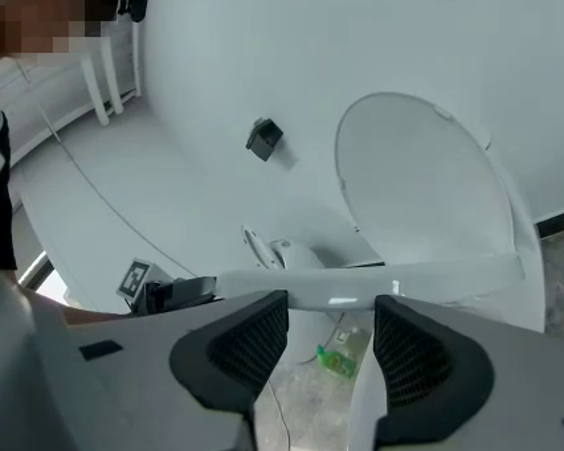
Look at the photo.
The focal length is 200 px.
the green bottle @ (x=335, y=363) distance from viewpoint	30.9 in
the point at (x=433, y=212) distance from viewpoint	12.9 in
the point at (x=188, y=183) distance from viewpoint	72.5 in
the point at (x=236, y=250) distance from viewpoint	73.5 in
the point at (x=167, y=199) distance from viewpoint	68.9 in
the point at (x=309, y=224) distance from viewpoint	51.5 in
